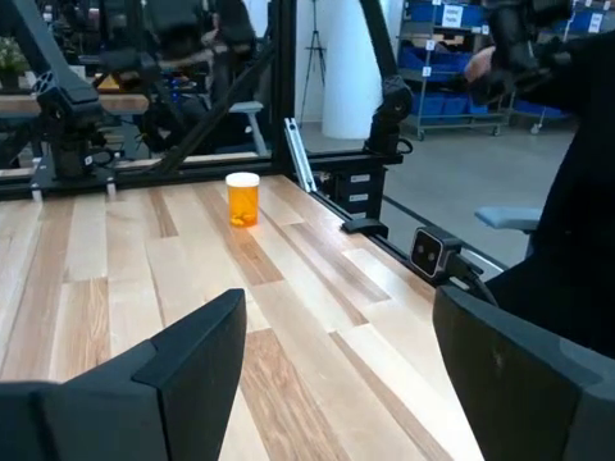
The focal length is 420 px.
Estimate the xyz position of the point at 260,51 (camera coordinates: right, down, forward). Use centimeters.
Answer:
(-8.2, -31.2, 72.6)

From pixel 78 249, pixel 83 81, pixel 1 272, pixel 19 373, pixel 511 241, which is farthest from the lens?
pixel 511 241

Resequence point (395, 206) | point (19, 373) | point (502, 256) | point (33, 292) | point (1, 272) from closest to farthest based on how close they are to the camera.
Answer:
point (19, 373), point (33, 292), point (1, 272), point (502, 256), point (395, 206)

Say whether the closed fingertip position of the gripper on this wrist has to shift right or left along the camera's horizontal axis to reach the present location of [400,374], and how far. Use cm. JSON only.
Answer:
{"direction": "right", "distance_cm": 6.5}

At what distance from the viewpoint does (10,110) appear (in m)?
1.77

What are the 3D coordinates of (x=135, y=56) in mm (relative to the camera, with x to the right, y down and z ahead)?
(-213, -215, 512)

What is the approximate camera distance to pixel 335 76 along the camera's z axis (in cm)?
361.5

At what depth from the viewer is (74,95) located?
615 millimetres

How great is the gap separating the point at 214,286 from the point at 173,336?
374 millimetres

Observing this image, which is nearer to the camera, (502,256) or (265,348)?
(265,348)

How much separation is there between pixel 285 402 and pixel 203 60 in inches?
17.29

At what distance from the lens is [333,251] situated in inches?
20.65

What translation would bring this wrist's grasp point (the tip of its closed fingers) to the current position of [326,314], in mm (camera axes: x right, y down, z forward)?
(8, 62, 294)

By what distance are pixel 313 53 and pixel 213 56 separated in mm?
3816

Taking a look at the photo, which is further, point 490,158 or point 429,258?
point 490,158

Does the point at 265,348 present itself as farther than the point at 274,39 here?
No

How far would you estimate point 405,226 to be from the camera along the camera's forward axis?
2.65 m

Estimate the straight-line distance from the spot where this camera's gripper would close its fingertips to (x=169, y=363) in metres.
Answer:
0.05

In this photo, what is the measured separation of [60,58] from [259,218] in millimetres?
385

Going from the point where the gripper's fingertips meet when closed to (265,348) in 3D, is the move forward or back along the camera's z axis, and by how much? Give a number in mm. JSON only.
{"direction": "forward", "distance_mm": 246}

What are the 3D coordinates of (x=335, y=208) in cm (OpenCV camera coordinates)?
(4.4, -3.5, 66.2)

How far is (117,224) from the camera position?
569 mm

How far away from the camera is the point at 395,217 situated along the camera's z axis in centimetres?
279.3

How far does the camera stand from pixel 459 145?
4606 mm

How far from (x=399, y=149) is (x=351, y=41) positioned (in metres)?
2.86

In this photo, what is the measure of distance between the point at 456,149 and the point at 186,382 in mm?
4728

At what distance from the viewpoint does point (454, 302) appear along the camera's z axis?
0.306 ft
